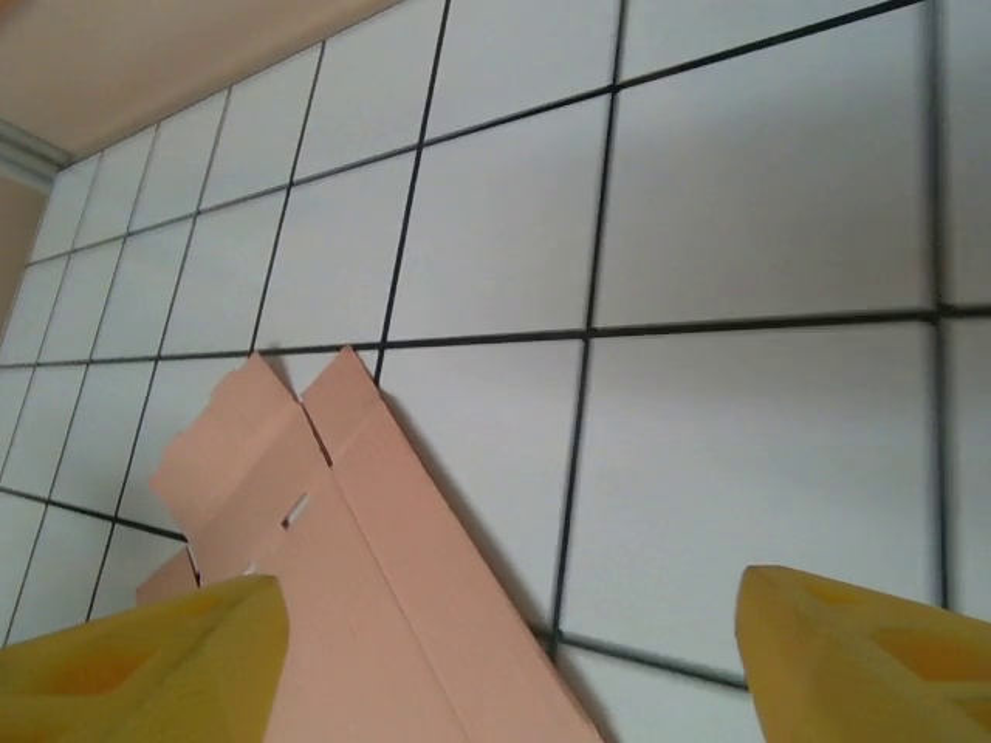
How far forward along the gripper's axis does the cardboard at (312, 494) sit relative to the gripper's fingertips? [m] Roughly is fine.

0.15 m

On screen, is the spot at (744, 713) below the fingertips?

yes

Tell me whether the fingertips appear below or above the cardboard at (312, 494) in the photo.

below

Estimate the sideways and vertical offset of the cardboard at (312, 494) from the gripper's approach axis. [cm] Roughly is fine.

8 cm to the left and 9 cm down

